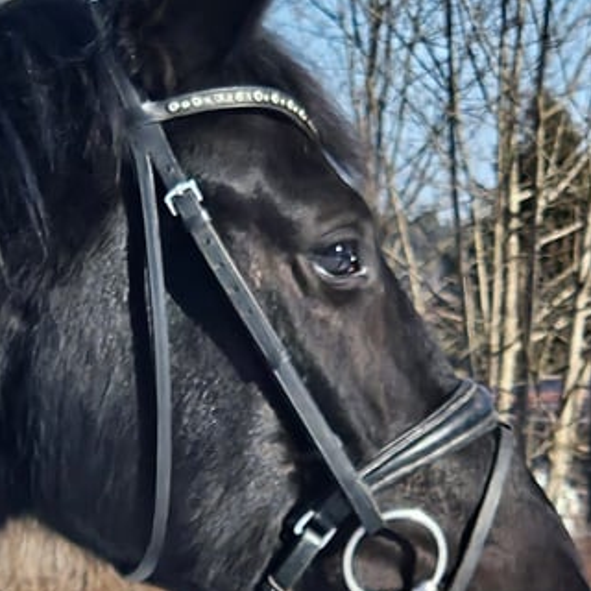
The image puts the metal ring at a depth of 44.0 inches.
Seen from the camera, the spot at pixel 390,586 lies at a depth of 44.2 inches.
The spot at pixel 222,17 is at a depth of 43.4 inches.
From the lens, the spot at pixel 152,45 is about 43.8 inches away.
